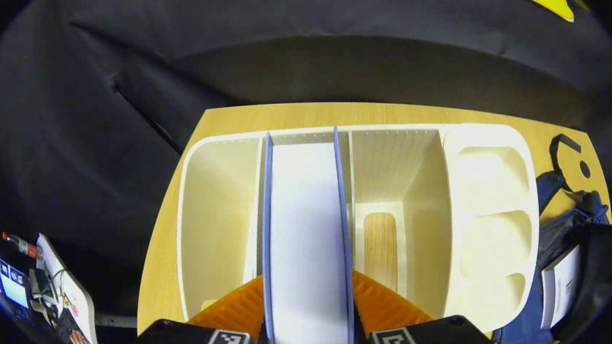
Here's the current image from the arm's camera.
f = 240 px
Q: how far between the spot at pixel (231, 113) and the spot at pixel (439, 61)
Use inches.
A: Estimated: 17.7 in.
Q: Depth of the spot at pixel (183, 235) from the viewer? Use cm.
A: Close to 18.7 cm.
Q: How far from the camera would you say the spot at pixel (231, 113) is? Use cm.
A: 50.3 cm.
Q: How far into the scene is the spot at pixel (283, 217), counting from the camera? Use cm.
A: Approximately 13.2 cm.
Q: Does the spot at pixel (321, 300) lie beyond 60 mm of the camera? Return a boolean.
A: True
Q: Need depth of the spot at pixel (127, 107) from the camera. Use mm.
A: Depth: 490 mm.
